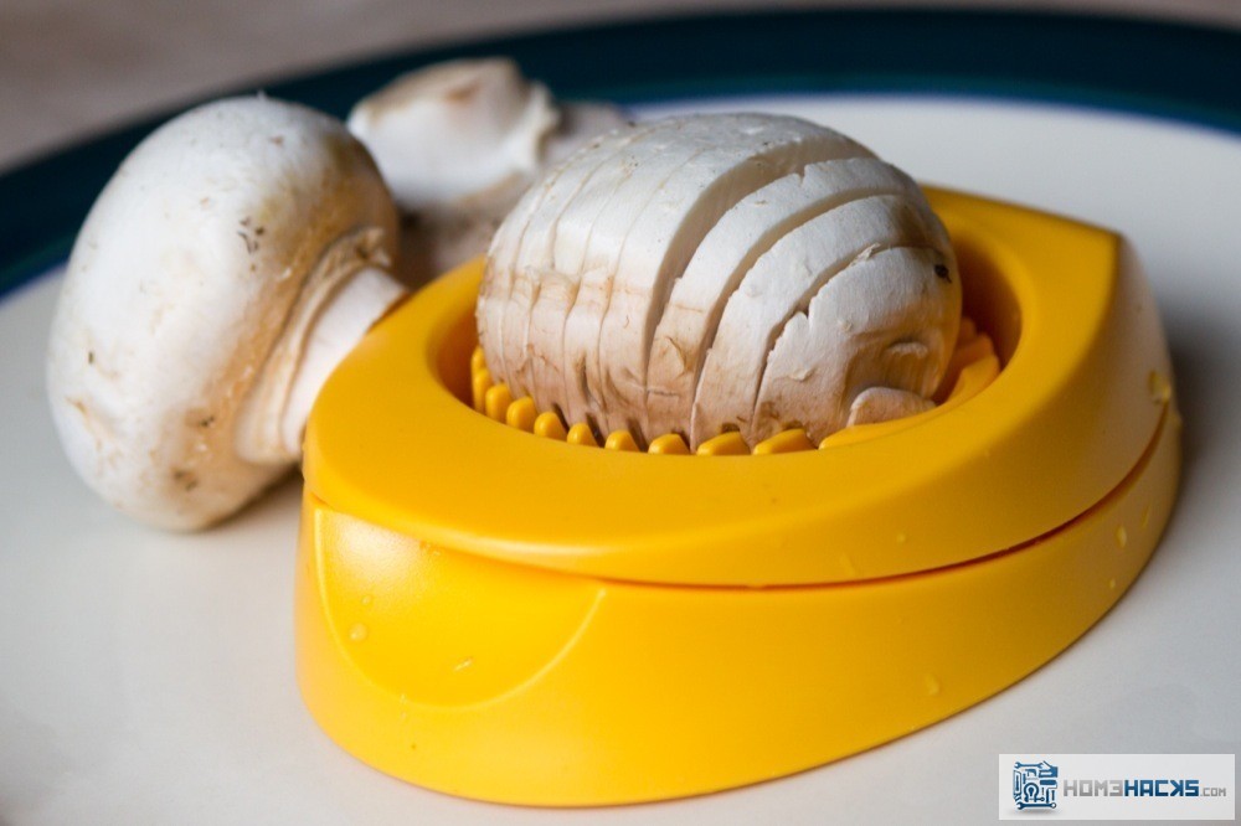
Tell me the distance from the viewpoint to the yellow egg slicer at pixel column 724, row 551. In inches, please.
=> 10.0in
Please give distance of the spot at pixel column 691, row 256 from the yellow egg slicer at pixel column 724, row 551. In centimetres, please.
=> 4.1cm
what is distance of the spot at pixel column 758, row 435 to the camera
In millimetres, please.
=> 276mm
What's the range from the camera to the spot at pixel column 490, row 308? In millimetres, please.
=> 290mm
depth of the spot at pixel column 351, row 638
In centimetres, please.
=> 26.9cm
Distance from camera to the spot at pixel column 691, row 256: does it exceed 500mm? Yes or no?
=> No
